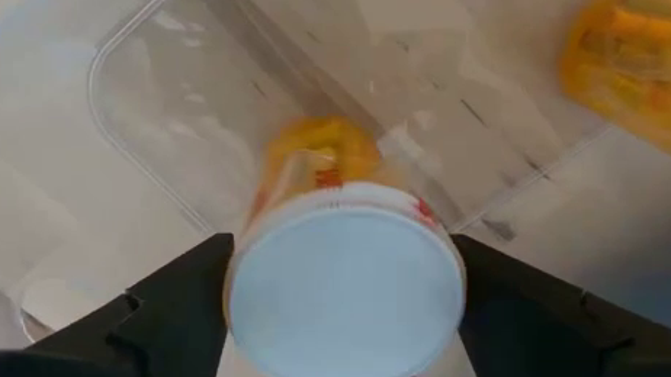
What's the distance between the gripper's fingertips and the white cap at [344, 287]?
2.3 cm

